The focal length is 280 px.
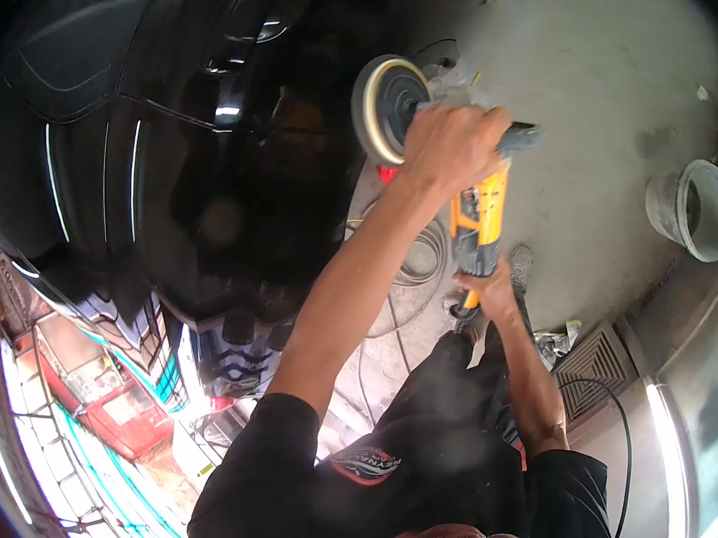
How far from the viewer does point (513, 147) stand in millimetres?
226

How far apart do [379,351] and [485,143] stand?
61.93 inches

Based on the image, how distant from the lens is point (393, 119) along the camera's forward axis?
35.5cm

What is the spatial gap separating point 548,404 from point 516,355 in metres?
0.10

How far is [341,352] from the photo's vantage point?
29.1cm

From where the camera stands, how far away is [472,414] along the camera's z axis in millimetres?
468

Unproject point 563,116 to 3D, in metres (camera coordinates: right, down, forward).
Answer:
(0.796, -0.628, 0.752)

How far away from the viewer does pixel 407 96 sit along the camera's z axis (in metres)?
0.36

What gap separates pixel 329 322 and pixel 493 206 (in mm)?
264

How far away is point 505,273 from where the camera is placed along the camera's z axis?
40.9cm

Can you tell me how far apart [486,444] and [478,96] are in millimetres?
619

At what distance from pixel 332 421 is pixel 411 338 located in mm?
1555

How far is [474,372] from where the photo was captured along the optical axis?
0.60 metres

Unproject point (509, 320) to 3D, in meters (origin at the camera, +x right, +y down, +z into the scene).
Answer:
(0.241, 0.081, 0.394)

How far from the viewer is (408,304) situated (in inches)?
56.16

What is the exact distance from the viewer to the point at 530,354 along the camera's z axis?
1.192 ft

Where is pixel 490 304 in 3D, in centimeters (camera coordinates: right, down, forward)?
(21.1, 5.6, 40.5)
